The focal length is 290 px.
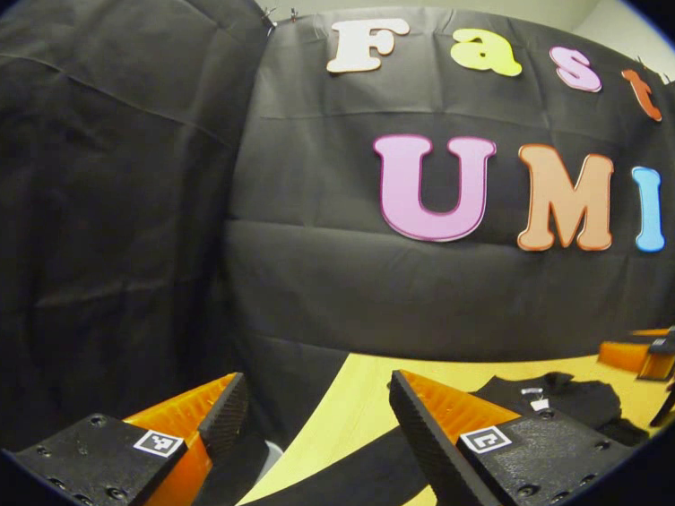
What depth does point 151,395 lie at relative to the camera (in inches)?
17.52

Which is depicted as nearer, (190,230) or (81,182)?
(81,182)

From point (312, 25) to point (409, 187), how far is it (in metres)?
0.873

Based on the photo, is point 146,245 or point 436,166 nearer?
point 146,245

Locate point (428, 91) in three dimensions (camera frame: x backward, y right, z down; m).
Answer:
(-0.672, 0.274, -0.524)

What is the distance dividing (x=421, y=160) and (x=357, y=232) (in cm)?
27.6

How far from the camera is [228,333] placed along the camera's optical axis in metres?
0.794

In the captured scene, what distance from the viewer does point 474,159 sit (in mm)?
641

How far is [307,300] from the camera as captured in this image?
29.39 inches

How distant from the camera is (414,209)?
2.269 ft

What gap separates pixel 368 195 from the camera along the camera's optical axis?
0.724 meters

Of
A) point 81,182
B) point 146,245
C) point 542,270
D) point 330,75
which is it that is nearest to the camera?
point 81,182

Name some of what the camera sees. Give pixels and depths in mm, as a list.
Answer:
- table (363,390): 495 mm

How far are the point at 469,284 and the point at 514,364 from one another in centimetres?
29.2

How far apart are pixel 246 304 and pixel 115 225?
1.599ft

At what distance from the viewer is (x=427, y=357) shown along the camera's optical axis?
2.257ft

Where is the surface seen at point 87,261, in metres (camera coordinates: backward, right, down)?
(-0.327, -0.401, 0.023)

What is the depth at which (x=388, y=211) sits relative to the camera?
709 mm
